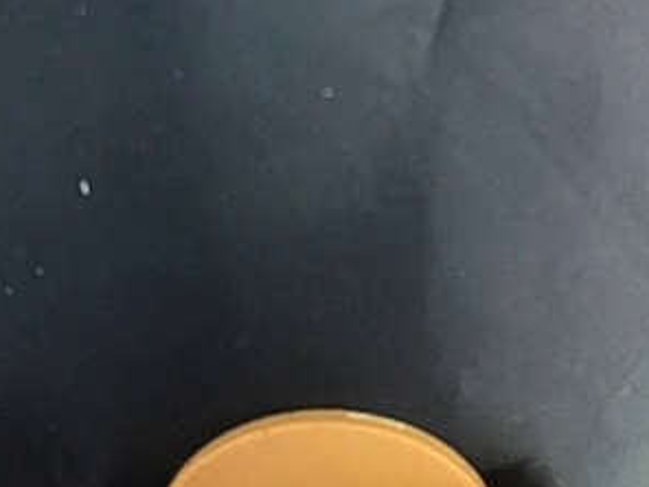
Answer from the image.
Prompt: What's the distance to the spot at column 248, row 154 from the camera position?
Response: 78 mm from the camera.

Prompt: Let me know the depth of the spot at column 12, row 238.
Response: Close to 79 mm.

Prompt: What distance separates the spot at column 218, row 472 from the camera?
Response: It's roughly 89 mm from the lens.

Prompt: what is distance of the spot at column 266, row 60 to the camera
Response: It's roughly 75 mm from the lens.

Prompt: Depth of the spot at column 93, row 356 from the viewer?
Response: It's 85 mm away.

